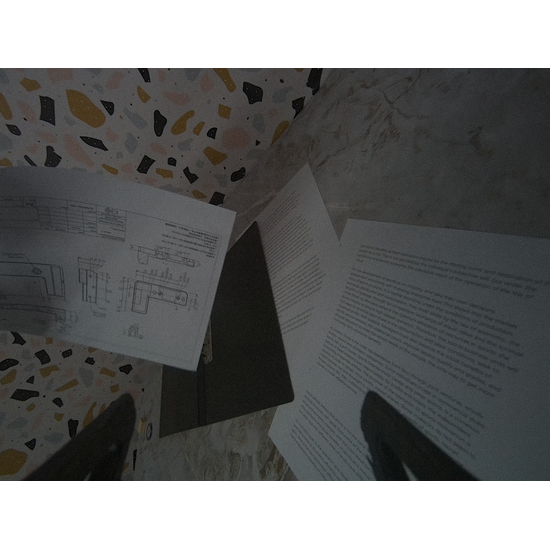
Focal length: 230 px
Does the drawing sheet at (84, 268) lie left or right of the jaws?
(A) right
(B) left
B

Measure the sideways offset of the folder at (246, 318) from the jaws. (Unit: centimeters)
left: 0.2 cm

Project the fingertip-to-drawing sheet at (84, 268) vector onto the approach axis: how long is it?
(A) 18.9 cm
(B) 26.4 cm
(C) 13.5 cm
C

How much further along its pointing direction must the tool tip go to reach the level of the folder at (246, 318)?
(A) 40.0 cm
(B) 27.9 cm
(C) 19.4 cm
B

